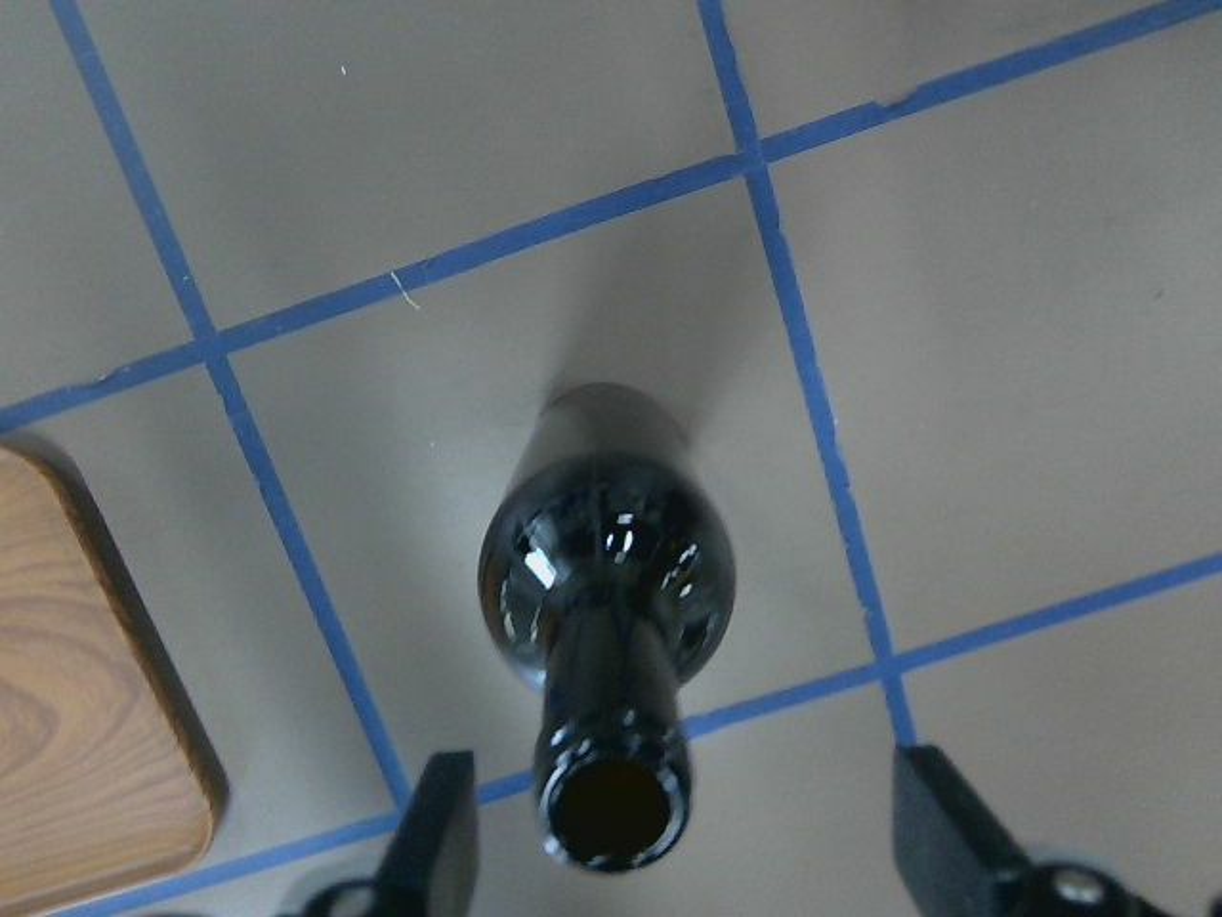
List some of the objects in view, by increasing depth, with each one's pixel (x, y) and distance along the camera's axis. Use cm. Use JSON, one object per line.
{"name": "dark glass bottle", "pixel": [608, 581], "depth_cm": 21.4}
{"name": "wooden tray", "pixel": [109, 780], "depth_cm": 42.3}

